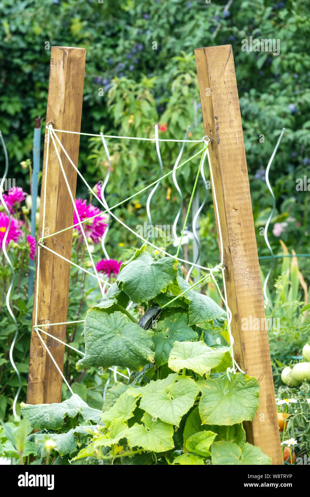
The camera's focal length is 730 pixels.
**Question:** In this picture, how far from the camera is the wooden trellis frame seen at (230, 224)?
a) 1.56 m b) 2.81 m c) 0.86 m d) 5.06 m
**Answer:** a

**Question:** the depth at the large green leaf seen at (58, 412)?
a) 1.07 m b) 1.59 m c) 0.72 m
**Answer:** b

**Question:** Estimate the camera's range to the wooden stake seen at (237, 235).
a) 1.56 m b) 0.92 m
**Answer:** a

